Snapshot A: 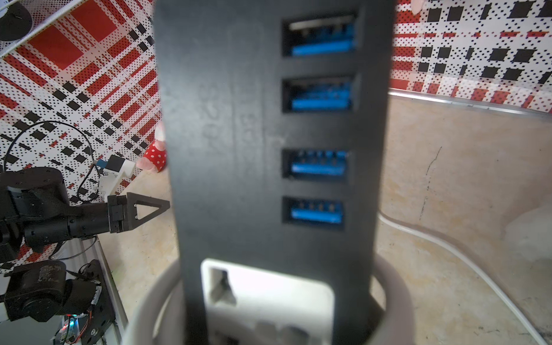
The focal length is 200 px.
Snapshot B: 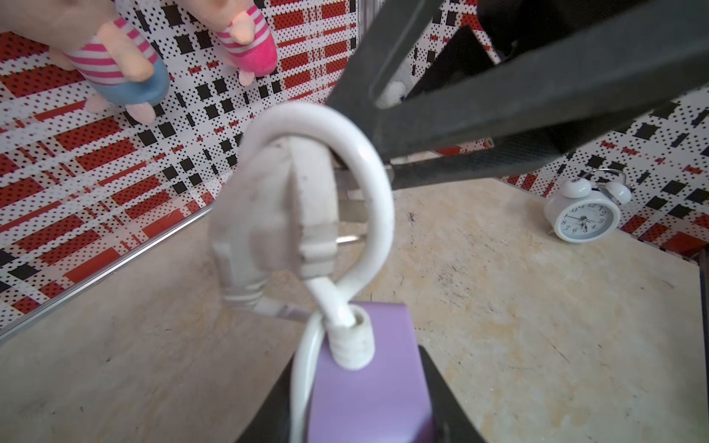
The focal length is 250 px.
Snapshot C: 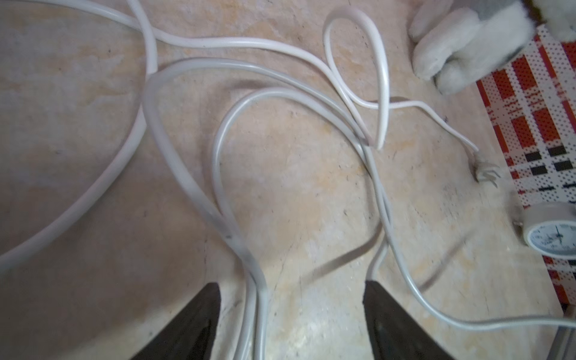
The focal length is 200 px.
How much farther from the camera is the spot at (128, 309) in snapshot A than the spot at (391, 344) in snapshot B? 35.5 cm.
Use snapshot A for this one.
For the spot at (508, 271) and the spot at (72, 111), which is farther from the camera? The spot at (72, 111).
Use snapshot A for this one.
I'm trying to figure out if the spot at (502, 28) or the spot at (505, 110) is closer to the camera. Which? The spot at (502, 28).
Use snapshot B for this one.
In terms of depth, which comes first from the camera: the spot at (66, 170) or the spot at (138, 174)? The spot at (66, 170).
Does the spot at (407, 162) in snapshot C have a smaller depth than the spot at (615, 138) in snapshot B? Yep.
